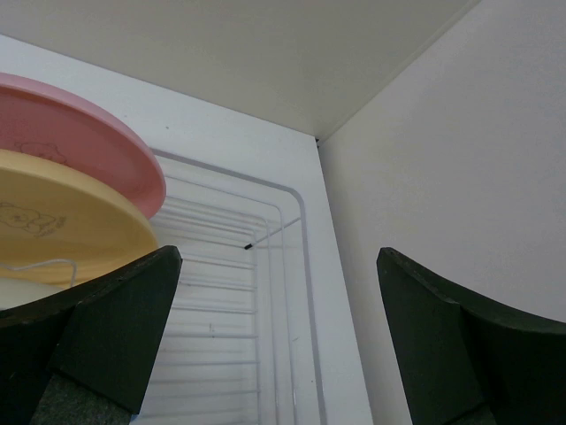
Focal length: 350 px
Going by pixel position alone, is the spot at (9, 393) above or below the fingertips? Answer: below
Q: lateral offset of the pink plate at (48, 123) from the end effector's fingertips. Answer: left 6 inches
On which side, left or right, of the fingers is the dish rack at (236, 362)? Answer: left
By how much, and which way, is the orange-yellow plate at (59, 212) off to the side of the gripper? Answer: left 6 inches
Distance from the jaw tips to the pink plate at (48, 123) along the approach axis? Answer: about 4 inches
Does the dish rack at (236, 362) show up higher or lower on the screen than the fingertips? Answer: lower
